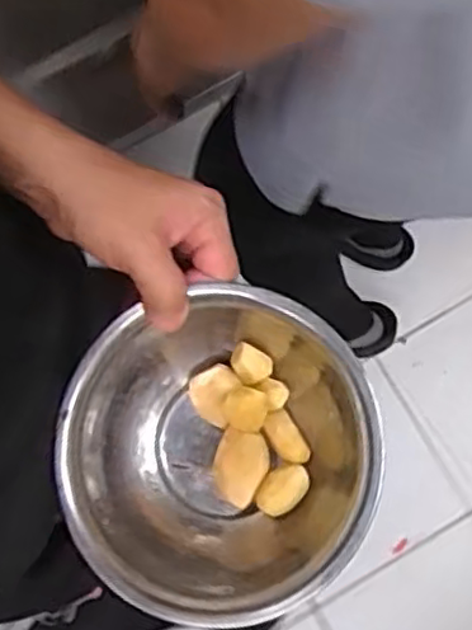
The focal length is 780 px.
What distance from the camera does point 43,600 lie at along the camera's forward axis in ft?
1.994

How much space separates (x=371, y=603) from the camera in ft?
4.250

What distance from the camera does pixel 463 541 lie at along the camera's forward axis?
51.45 inches

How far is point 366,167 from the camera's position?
0.507 metres

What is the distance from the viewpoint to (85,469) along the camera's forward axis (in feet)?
1.473

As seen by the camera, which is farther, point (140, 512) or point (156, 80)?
point (156, 80)

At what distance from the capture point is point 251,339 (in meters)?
0.474

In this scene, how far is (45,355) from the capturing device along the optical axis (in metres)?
0.429

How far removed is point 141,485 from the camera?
1.529 ft

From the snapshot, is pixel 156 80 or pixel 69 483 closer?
pixel 69 483

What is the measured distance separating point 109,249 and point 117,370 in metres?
0.084

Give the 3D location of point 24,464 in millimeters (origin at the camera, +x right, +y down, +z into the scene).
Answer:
(-105, 72, 399)

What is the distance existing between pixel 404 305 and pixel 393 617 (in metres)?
0.497

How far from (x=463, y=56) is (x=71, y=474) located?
0.980ft

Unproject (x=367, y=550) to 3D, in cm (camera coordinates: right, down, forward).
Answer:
(21.1, 37.1, 129.5)

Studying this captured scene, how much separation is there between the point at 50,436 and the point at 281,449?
0.135m

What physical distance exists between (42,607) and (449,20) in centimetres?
50.7

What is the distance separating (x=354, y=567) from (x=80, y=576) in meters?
0.738

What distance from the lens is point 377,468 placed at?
1.399 feet

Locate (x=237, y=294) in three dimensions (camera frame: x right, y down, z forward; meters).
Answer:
(0.001, -0.013, 0.438)
